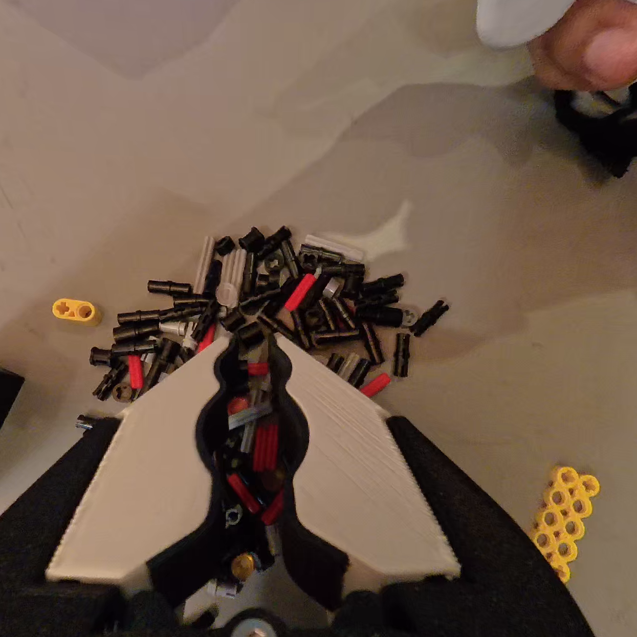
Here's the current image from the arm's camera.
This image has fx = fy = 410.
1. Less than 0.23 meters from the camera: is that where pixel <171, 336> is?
yes
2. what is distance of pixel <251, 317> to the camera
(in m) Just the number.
0.157
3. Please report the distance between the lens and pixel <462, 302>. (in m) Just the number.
0.172
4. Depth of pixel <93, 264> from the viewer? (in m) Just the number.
0.155
